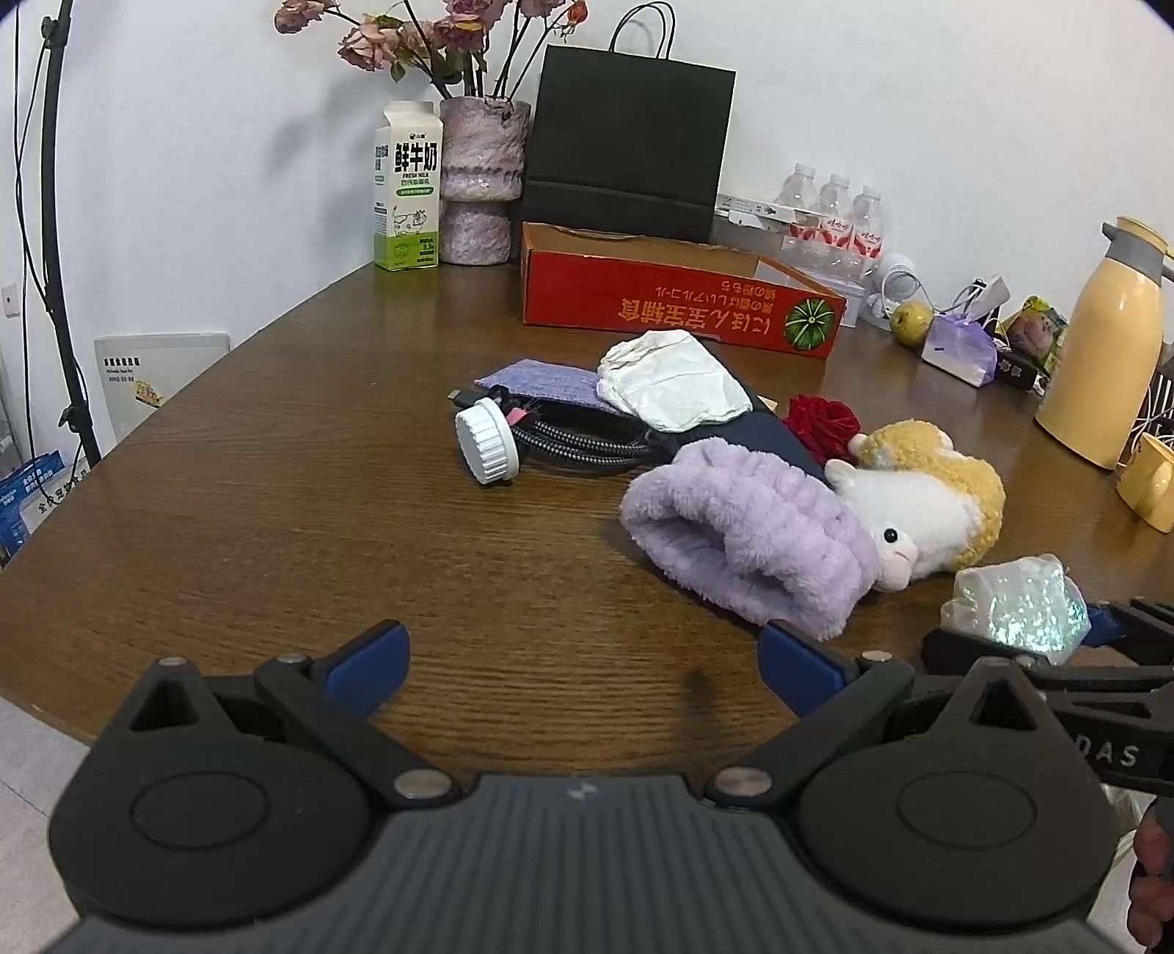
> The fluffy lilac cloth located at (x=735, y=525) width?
62 mm
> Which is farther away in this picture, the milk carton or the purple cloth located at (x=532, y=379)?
the milk carton
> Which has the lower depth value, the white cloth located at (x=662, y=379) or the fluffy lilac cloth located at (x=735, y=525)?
the fluffy lilac cloth
